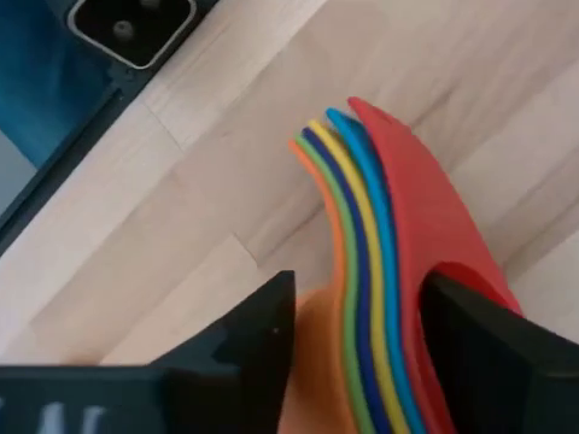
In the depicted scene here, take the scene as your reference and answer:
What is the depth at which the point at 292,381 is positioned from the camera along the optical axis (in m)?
0.092

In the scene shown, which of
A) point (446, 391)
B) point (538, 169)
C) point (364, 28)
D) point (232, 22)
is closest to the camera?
point (446, 391)

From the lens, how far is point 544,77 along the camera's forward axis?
13.0cm

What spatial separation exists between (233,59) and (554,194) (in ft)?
0.460

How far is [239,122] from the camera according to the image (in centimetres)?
17.3

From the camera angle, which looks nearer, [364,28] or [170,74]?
[364,28]

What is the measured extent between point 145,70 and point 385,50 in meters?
0.114

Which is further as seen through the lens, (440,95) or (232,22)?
(232,22)

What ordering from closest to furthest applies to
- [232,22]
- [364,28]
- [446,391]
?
[446,391], [364,28], [232,22]

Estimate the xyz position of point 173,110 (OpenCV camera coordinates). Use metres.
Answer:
(-0.054, -0.050, 0.186)

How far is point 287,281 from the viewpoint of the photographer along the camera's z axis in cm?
9.7

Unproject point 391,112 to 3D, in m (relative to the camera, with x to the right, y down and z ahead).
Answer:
(0.040, -0.041, 0.149)

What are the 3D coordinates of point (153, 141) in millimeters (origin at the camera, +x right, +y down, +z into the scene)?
(-64, -36, 189)

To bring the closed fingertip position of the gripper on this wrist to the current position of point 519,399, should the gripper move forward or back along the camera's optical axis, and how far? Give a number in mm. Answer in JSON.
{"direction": "back", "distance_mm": 50}

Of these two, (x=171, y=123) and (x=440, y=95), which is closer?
(x=440, y=95)

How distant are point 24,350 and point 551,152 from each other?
266 millimetres

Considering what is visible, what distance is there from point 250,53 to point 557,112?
0.124 metres

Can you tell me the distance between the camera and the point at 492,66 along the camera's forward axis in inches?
5.38

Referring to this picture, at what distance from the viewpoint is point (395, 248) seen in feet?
0.284

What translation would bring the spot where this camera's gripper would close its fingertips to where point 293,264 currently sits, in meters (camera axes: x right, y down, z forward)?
(-0.016, 0.001, 0.055)

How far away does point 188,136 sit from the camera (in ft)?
0.598

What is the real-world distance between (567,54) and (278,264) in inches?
5.20

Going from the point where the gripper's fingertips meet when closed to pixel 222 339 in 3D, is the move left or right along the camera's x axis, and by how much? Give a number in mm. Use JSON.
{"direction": "left", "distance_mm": 29}

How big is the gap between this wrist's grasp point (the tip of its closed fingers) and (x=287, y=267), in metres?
0.058

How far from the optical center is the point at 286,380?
0.302 ft

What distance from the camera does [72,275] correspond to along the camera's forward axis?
0.674 ft
